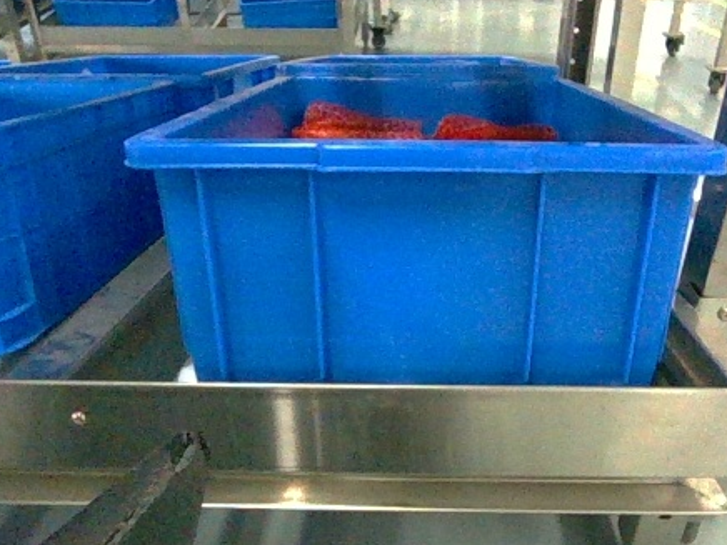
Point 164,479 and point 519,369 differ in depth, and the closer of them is point 164,479.
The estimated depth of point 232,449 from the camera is 44.3 cm.
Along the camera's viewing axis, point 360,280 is 41.8 cm out.
